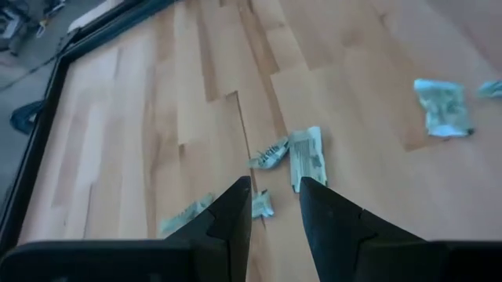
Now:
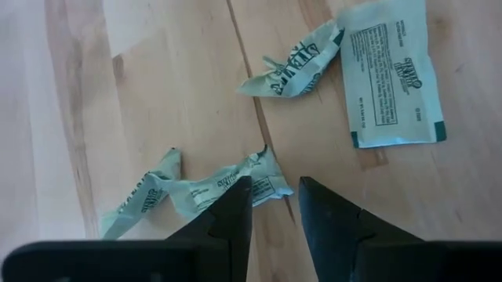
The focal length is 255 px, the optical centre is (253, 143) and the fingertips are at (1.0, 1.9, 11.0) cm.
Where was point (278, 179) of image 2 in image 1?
[267, 205]
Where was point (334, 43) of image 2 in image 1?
[284, 146]
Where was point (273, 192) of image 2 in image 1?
[263, 211]
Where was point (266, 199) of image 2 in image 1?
[259, 214]
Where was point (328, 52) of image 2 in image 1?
[282, 150]
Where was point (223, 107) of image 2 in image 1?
[236, 173]
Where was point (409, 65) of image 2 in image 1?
[317, 157]
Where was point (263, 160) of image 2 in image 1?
[263, 195]
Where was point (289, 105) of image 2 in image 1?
[265, 173]
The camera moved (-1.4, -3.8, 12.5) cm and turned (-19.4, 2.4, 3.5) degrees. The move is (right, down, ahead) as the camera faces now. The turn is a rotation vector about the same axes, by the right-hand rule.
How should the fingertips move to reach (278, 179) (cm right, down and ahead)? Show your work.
Match in image 1: (267, 205)
Lens distortion: small
Corrected for the turn = (267, 205) rotated by (19.4, -2.4, -3.5) degrees = (257, 117)
Shift in y = 117 − 179 = -62 px
Pixels from centre = 117 − 143 = -26 px
Depth = (focal length × move down − pixels from centre × move ahead) / shift = (255 × (-3.8) − (-26) × 12.5) / (-62) = (-969 − (-325)) / (-62) = -644 / (-62) = 10.4 cm
Right of the camera = (x − centre x) × depth / focal length = (278 − 253) × 10.4 / 255 = 1.0 cm
Down from the camera = (y − centre y) × depth / focal length = (179 − 143) × 10.4 / 255 = 1.5 cm
Offset = (right, down, depth) − fingertips = (1.0, 1.5, 10.4) − (1.0, 1.9, 11.0) = (0.0, -0.4, -0.6) cm
Would closing now pinch that exact spot? yes
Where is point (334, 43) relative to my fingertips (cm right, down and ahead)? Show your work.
Match in image 1: (284, 146)
Lens distortion: small
Corrected for the turn = (284, 146) rotated by (19.4, -2.4, -3.5) degrees = (272, 55)
Shift in x = 272 − 334 = -62 px
Pixels from centre = 272 − 253 = 19 px
Depth = (focal length × move right − pixels from centre × move ahead) / shift = (255 × (-1.4) − 19 × 12.5) / (-62) = (-357 − 237.5) / (-62) = -594.5 / (-62) = 9.6 cm
Right of the camera = (x − centre x) × depth / focal length = (334 − 253) × 9.6 / 255 = 3.0 cm
Down from the camera = (y − centre y) × depth / focal length = (43 − 143) × 9.6 / 255 = -3.8 cm
Offset = (right, down, depth) − fingertips = (3.0, -3.8, 9.6) − (1.0, 1.9, 11.0) = (2.0, -5.7, -1.4) cm
Would closing now pinch that exact spot? no
